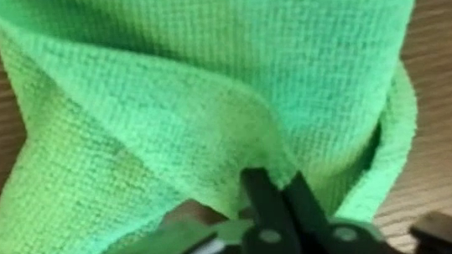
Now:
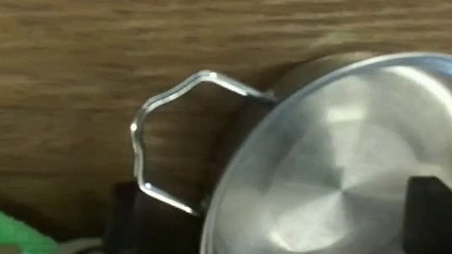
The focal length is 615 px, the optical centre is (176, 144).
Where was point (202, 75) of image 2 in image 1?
out of view
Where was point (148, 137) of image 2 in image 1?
out of view
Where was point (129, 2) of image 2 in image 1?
out of view
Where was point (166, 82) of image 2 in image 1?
out of view
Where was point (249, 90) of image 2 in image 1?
out of view
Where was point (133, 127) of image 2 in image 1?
out of view
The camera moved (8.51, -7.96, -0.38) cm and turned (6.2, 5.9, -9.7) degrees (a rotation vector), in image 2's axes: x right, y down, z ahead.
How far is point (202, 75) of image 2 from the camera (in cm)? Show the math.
In image 1: out of view, so can't triangulate
Depth: about 17.2 cm
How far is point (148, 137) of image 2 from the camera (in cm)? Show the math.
In image 1: out of view, so can't triangulate
Depth: about 17.7 cm
